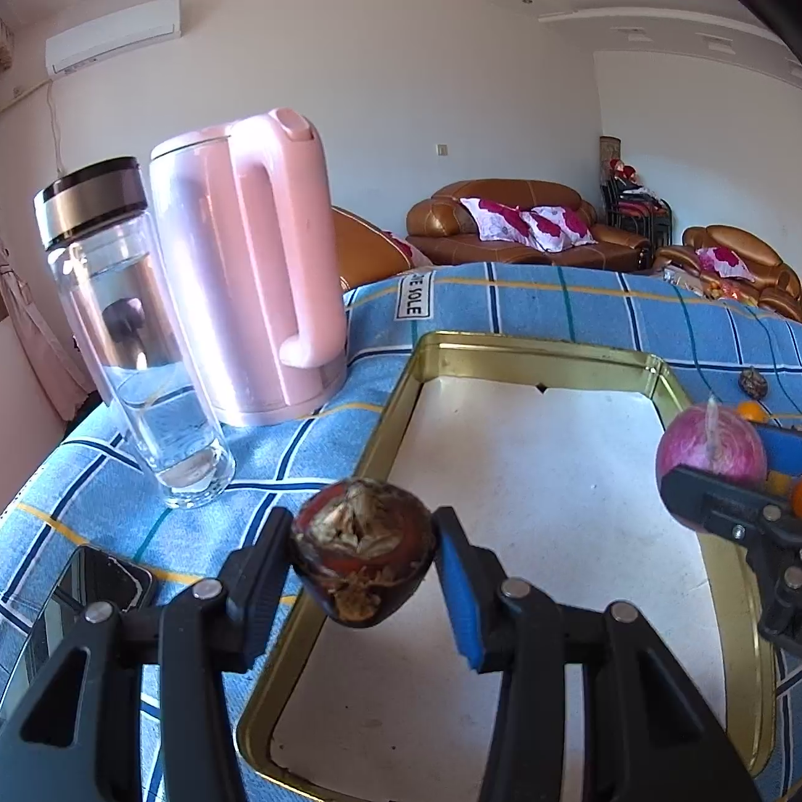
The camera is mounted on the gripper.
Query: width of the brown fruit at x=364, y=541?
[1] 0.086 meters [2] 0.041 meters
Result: 2
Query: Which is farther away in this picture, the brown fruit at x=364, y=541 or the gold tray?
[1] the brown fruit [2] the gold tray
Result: 2
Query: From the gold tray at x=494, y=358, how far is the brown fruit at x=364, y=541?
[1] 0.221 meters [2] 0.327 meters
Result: 1
